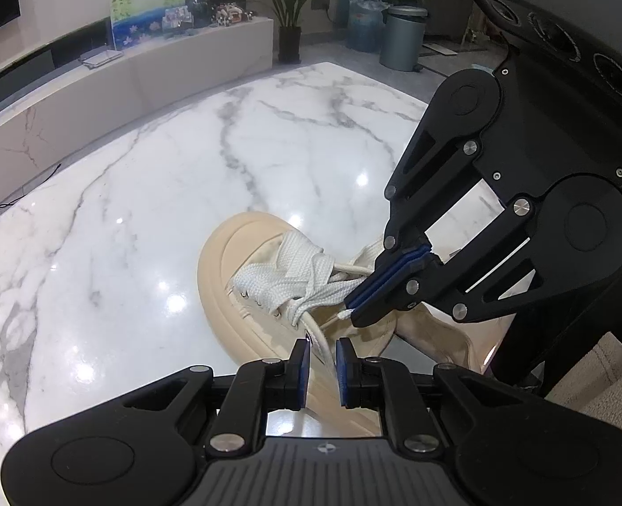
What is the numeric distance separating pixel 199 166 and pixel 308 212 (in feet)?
0.53

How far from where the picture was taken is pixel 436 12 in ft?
7.83

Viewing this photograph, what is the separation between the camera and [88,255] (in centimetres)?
30.5

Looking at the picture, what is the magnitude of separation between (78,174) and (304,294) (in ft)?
1.39

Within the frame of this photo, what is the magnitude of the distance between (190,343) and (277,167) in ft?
0.80

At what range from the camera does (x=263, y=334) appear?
0.21 meters

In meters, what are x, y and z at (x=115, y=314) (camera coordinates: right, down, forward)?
(-0.182, 0.055, 0.266)

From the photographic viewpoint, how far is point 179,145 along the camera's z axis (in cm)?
43.4

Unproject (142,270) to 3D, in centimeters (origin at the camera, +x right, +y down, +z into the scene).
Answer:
(-16.6, 1.5, 29.8)

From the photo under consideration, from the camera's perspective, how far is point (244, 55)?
4.772ft

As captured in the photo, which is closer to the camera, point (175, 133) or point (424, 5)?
point (175, 133)

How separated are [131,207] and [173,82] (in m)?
1.25

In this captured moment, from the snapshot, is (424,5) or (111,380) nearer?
(111,380)

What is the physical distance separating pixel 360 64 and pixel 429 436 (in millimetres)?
2132

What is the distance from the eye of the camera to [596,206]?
0.09 metres

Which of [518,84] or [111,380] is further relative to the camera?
[111,380]

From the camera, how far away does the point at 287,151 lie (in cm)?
43.0

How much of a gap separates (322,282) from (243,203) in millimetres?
204

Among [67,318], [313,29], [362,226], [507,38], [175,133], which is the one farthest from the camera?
[313,29]

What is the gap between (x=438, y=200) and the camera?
0.493ft

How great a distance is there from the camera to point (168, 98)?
1.32 metres

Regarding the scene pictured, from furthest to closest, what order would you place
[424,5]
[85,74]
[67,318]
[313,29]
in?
[424,5] → [313,29] → [85,74] → [67,318]

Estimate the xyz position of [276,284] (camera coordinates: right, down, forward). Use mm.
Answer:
(-20, 18, 193)
